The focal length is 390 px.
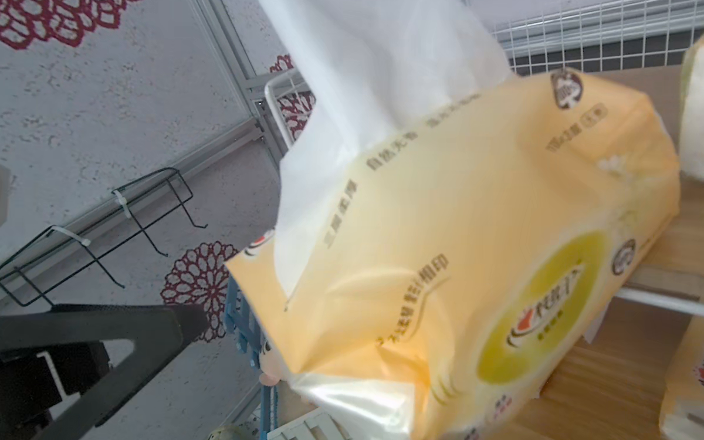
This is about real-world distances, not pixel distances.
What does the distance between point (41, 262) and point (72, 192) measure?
9.7 centimetres

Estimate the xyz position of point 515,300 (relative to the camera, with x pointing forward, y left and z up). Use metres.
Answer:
(0.094, -0.042, -0.019)

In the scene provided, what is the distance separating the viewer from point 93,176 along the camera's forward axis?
625mm

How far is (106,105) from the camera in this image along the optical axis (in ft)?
2.08

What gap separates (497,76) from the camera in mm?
123

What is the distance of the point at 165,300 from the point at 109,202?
0.17 m

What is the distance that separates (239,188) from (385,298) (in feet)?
2.35

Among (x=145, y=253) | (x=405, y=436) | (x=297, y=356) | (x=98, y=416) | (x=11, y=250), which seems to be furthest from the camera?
(x=145, y=253)

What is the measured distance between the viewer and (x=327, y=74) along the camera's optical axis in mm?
121

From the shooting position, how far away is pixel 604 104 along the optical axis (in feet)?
0.36

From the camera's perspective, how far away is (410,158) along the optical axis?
10.5 cm

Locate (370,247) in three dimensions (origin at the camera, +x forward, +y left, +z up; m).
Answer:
(0.103, -0.006, -0.007)

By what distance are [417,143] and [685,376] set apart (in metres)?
0.21

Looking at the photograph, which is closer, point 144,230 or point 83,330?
point 83,330

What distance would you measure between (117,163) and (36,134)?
0.09m

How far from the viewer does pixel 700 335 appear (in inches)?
7.75

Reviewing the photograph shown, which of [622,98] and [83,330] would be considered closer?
[622,98]

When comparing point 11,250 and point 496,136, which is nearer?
point 496,136

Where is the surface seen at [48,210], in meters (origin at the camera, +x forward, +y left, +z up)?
(0.590, 0.391, 0.008)

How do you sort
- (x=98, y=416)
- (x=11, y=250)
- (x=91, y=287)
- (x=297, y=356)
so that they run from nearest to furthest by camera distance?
1. (x=297, y=356)
2. (x=98, y=416)
3. (x=11, y=250)
4. (x=91, y=287)

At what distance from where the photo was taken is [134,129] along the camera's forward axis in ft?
2.16

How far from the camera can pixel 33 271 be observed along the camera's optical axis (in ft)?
1.83
